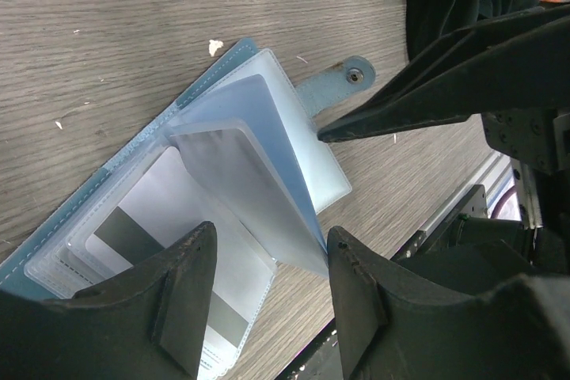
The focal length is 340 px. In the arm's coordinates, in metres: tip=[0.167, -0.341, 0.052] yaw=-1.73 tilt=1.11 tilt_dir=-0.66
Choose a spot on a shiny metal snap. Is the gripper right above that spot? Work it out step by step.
Shiny metal snap: pixel (353, 75)
Spot straight below the gripper: (270, 233)
Error right in the image ≈ 0.056 m
Error up in the image ≈ 0.082 m
Image right, in the arm's axes = (cos(yaw), sin(yaw)) = (cos(-1.73), sin(-1.73)) = (-0.159, -0.987)
Image up, in the arm's axes = (-sin(yaw), cos(yaw)) = (0.987, -0.159)
Move = error right × image right + error up × image up = 0.056 × (-0.159, -0.987) + 0.082 × (0.987, -0.159) = (0.072, -0.068) m
Target = tip + move = (0.167, -0.341) + (0.072, -0.068) = (0.239, -0.409) m
Length of the move = √(0.072² + (-0.068)²) = 0.099 m
Lined up (within 0.02 m)? 0.099 ≥ 0.02, so no
